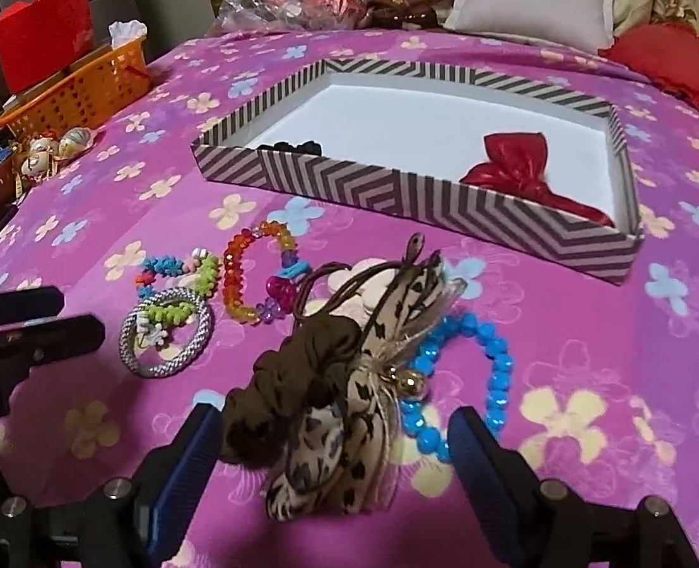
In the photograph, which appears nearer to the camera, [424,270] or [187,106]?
[424,270]

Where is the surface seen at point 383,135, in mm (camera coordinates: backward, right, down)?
(-322, 31, -131)

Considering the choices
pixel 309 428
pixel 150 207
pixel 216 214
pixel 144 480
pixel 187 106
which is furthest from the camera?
pixel 187 106

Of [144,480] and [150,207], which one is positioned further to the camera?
[150,207]

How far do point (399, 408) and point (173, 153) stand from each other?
36.4 centimetres

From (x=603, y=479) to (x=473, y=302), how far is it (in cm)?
11.0

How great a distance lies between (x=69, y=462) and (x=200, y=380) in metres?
0.093

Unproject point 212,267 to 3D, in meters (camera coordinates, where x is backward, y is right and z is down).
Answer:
(-0.227, -0.084, -0.011)

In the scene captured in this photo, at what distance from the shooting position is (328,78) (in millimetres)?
420

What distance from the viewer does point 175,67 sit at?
0.675 metres

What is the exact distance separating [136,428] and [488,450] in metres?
0.165

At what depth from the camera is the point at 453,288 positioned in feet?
0.565

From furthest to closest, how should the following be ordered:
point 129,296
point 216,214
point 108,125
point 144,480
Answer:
point 108,125
point 216,214
point 129,296
point 144,480

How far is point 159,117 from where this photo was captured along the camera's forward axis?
45.7 centimetres

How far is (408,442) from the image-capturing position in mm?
148

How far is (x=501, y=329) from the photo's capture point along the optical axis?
0.180 meters

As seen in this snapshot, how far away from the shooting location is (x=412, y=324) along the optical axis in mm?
162

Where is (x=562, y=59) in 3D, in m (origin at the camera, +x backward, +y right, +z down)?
(-0.436, 0.316, -0.337)

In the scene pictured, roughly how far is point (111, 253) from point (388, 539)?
27.9 cm

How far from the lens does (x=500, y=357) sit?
0.529 feet

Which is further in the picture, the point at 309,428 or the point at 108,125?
the point at 108,125

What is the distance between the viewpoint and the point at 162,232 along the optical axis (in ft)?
0.890

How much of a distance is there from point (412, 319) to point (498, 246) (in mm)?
90
